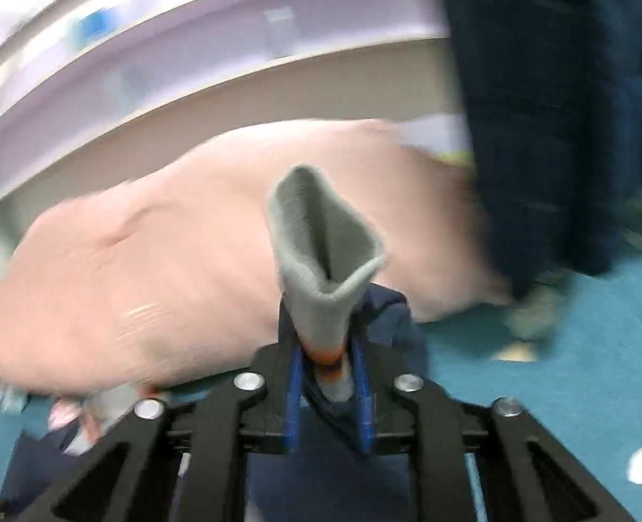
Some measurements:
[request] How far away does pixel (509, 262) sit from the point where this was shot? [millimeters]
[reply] 291 millimeters
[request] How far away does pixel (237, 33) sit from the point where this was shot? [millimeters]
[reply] 711 millimeters
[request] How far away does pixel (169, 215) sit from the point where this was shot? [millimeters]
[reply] 395 millimeters
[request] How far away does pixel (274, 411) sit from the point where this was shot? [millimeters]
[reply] 70 millimeters
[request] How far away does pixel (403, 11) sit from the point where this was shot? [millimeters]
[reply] 725 millimeters
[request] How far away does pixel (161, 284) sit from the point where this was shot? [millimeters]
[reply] 356 millimeters
